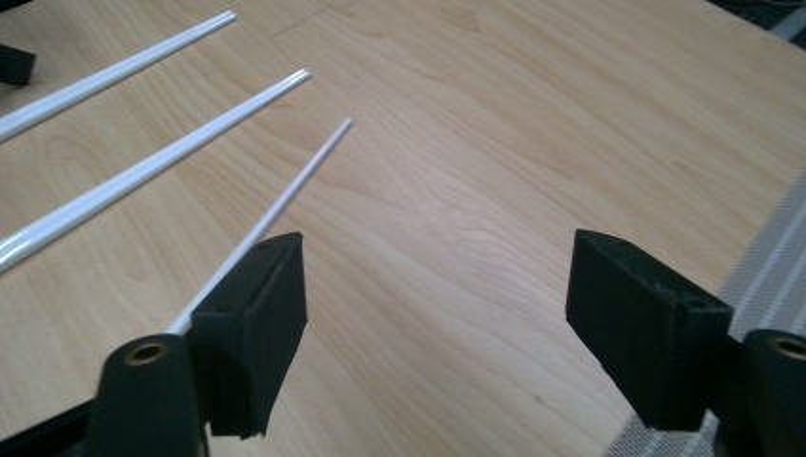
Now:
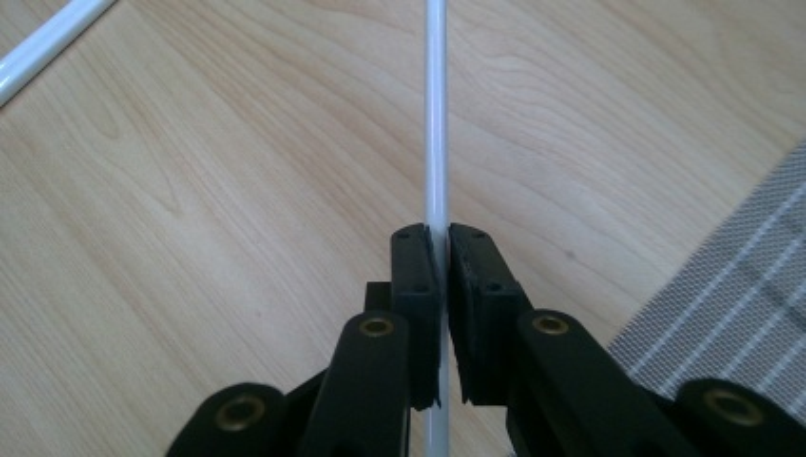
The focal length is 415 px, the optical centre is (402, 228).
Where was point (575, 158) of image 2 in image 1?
[535, 314]
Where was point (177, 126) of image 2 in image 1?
[198, 272]
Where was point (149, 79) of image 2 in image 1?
[179, 231]
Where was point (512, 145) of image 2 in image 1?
[484, 301]
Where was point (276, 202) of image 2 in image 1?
hidden
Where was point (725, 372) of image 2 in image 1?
out of view
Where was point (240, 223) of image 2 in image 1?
hidden
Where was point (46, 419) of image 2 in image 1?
out of view
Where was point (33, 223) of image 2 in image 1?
[39, 355]
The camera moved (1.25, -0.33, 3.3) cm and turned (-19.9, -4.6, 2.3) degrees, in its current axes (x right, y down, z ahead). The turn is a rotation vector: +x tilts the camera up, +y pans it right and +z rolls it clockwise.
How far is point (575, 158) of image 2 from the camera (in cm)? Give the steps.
Same point in image 1: (535, 314)
Lens distortion: small
With the camera's turn undone = (535, 314) rotated by (19.9, 4.6, -2.3) degrees = (572, 162)
Parallax in y = 162 − 158 = 4 px, too small to triangulate
Depth by eye ≈ 17.9 cm
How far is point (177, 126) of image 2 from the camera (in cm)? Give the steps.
Same point in image 1: (198, 272)
Lens distortion: small
With the camera's turn undone = (198, 272) rotated by (19.9, 4.6, -2.3) degrees = (233, 134)
Parallax in x = 233 − 177 = 56 px
Pixels from centre = 233 − 402 = -169 px
Depth = (focal length × move right − pixels from centre × move ahead) / parallax = (415 × 1.25 − (-169) × 3.3) / 56 = (518.75 − (-557.7)) / 56 = 1076.45 / 56 = 19.2 cm
